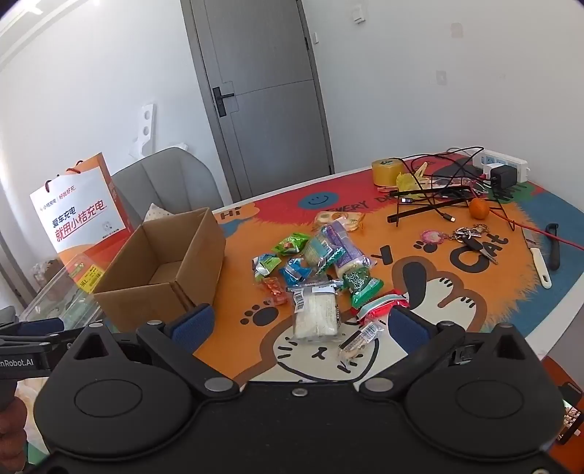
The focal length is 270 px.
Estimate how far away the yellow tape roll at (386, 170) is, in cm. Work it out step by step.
Physical size ≈ 7.1 cm
Edge pixels: (372, 172), (402, 172)
Apparent size = 402 - 372 = 30 px
Distance = focal length × physical size / apparent size = 270 × 7.1 / 30 = 63.9 cm
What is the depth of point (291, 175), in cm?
219.5
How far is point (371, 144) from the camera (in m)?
1.469
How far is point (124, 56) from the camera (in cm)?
134.0
